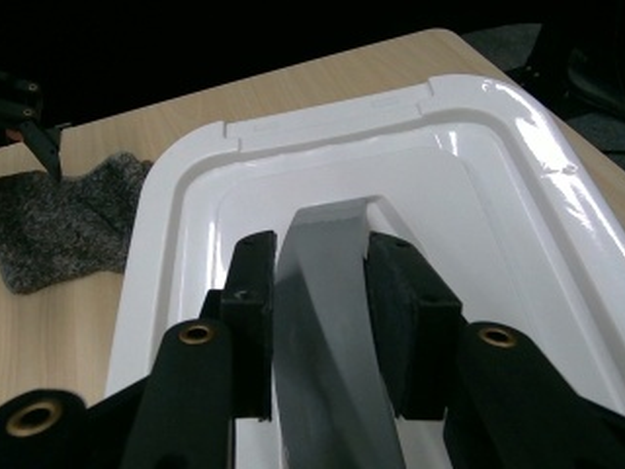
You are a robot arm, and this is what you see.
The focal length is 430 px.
Tell me the distance from the viewpoint to point 446,55. [centimeters] -> 53.2
Depth to point 502,90, please. [centimeters] -> 19.1
Give me the depth of point 8,301. [centimeters] -> 34.0
